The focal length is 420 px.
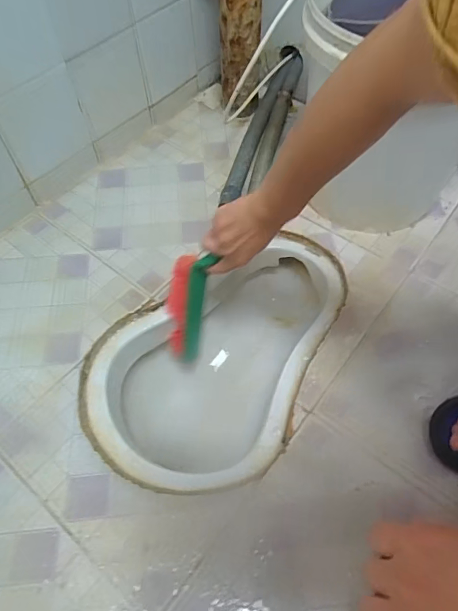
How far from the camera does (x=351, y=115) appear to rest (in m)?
0.32

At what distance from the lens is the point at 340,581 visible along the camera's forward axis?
17.71 inches

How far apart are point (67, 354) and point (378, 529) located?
477 millimetres

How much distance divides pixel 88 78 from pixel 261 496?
0.73 meters

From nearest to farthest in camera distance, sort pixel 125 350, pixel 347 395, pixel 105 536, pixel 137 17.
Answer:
pixel 105 536 → pixel 347 395 → pixel 125 350 → pixel 137 17

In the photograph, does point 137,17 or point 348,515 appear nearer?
point 348,515

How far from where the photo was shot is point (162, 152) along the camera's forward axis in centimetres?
86.1

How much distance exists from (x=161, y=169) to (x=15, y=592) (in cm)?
69.9

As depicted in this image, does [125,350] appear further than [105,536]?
Yes

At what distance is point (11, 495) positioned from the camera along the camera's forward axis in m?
0.50

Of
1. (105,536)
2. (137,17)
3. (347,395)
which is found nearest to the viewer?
(105,536)

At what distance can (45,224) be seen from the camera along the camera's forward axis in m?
0.75

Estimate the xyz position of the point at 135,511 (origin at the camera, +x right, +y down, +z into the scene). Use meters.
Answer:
(-0.110, 0.244, 0.493)

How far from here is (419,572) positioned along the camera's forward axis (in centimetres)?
23.2

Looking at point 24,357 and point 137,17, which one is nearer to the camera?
point 24,357

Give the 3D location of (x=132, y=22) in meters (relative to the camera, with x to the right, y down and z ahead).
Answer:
(-0.173, -0.506, 0.745)

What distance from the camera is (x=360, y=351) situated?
23.75 inches

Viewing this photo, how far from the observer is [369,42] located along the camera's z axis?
29.8cm

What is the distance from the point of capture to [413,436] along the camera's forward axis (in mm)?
534

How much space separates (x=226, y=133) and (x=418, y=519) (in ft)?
2.52

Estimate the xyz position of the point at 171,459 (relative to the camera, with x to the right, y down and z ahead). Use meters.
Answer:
(-0.100, 0.271, 0.733)

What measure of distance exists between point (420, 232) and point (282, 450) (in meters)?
0.45

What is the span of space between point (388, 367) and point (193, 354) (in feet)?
0.99
